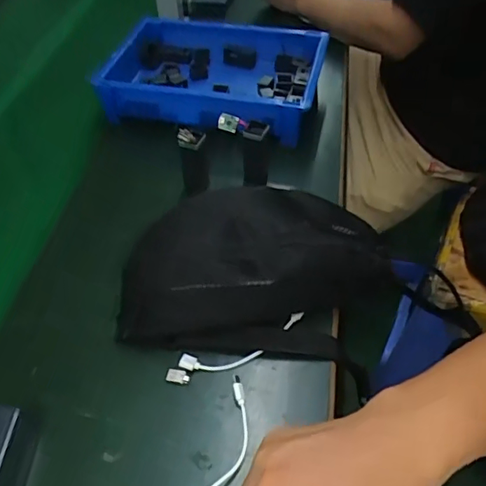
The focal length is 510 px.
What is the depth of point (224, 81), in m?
0.718
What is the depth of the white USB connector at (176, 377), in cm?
47.2
